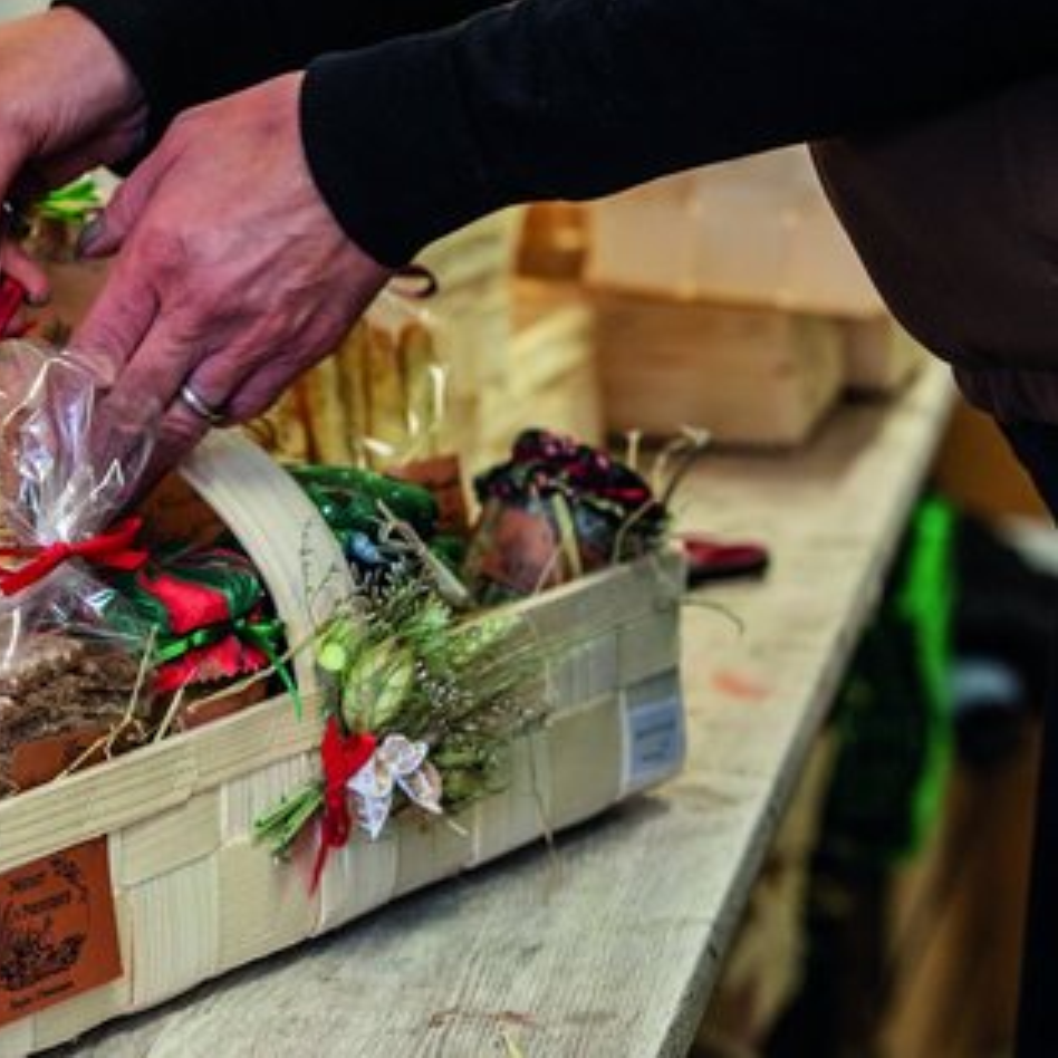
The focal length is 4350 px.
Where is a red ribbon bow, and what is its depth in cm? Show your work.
Position in the image: (333, 788)
Opposite edges: (313, 888), (343, 724)
Apparent size = sqrt((343 - 313)^2 + (888 - 724)^2) = 167 px
Physical size: about 6.2 cm
Distance from the camera = focal length * physical size / apparent size = 4350 * 6.2 / 167 = 161.5 cm
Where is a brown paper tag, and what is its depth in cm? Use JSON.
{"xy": [35, 939], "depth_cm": 152.3}
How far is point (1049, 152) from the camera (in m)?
1.508
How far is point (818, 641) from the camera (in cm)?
206.4
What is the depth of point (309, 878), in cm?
162.9
